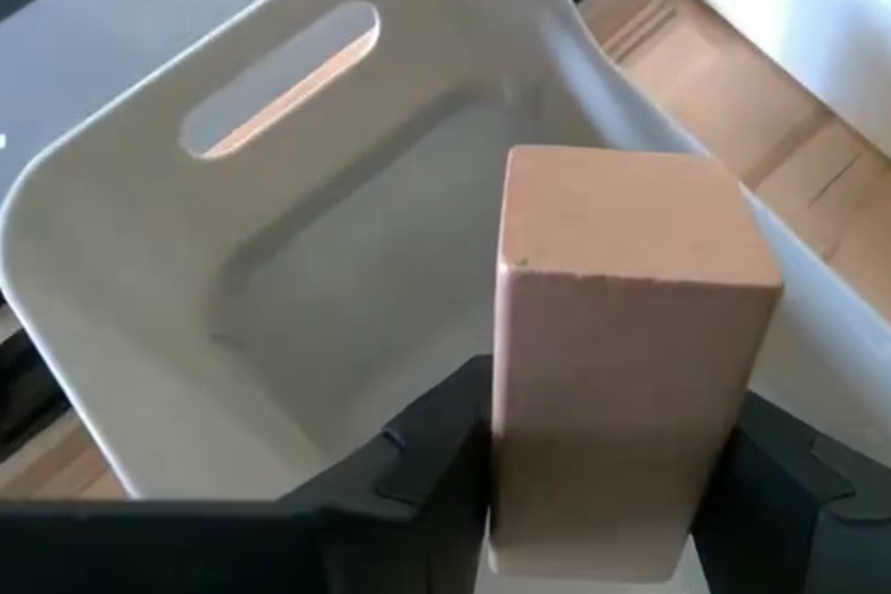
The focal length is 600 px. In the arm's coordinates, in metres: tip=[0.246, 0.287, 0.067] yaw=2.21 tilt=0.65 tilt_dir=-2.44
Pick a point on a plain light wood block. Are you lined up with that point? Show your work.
Plain light wood block: pixel (626, 316)
Where the gripper would land, going straight down: (588, 387)
Error right in the picture ≈ 0.002 m
Error up in the picture ≈ 0.002 m
Picture right, in the arm's axes = (cos(yaw), sin(yaw)) = (cos(2.21), sin(2.21)) = (-0.597, 0.803)
Picture up, in the arm's axes = (-sin(yaw), cos(yaw)) = (-0.803, -0.597)
Move = error right × picture right + error up × picture up = 0.002 × (-0.597, 0.803) + 0.002 × (-0.803, -0.597) = (-0.003, 0.000) m
Goal = tip + move = (0.246, 0.287) + (-0.003, 0.000) = (0.243, 0.287) m
Length of the move = √((-0.003)² + 0.000²) = 0.003 m
Lined up (within 0.02 m)? 0.003 < 0.02, so yes
